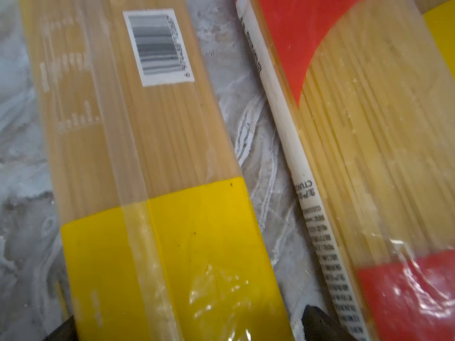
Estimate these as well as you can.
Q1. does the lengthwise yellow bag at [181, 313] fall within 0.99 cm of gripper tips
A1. No.

